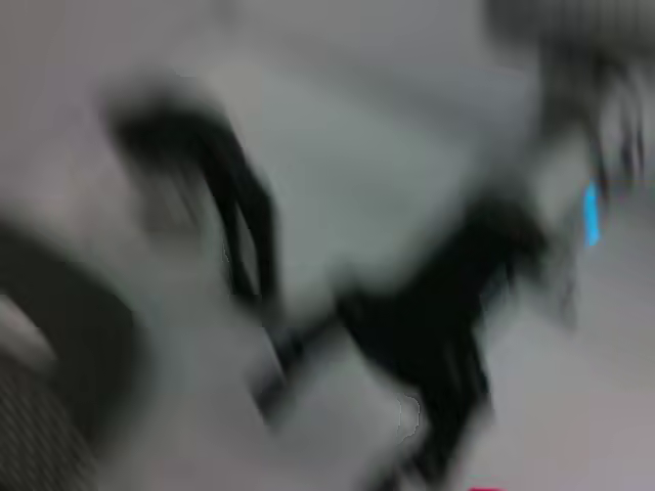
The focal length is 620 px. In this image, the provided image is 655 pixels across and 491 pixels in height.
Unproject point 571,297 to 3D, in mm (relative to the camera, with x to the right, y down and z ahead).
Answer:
(228, 44, 570)

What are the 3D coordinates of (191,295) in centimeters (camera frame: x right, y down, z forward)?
(-9.4, 3.4, 45.8)

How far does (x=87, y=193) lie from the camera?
0.51 meters

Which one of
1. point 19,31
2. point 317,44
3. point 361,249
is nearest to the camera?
point 19,31

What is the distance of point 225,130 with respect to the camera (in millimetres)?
400

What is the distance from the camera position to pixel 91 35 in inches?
21.19

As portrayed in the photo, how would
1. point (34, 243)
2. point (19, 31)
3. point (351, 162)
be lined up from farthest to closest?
point (351, 162) > point (19, 31) > point (34, 243)

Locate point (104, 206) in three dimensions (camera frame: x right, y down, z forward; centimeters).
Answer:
(-17.2, -3.4, 50.0)

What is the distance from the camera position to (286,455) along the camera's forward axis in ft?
1.28

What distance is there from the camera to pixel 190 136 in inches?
15.18

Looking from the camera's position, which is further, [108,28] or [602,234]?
[602,234]

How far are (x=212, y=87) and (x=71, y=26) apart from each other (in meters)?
0.18

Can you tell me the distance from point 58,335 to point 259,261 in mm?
197

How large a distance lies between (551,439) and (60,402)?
0.34 metres

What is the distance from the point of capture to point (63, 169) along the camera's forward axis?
520 millimetres

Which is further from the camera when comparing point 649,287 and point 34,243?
point 649,287

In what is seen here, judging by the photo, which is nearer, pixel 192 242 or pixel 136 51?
pixel 192 242

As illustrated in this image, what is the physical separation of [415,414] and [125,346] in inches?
10.90

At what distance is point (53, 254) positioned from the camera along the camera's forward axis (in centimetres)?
20.5

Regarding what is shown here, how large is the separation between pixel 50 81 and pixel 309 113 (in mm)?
265

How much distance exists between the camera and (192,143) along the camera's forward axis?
0.39 metres

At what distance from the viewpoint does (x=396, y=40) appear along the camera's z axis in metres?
0.72

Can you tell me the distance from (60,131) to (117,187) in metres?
0.08
